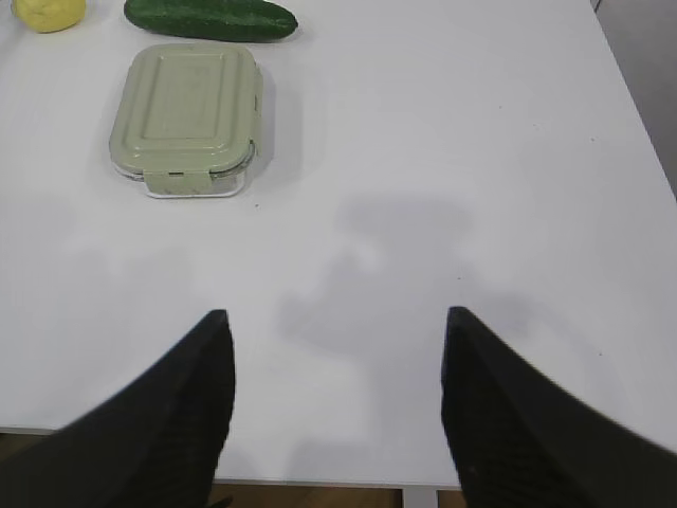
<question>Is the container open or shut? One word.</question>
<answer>Shut</answer>
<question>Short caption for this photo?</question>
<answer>Lidded container on a white table</answer>
<question>Out of the lunch box near (187, 118) and the spot at (402, 66), which one is the farther away?</question>
<answer>the spot at (402, 66)</answer>
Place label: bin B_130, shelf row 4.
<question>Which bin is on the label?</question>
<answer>The label says bin B_130.</answer>
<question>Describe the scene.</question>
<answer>A pale green lidded container sits on a white tabletop, with a dark green cucumber and part of a yellow item behind it. Two dark gripper fingers reach in from the bottom edge, and most of the table is empty.</answer>
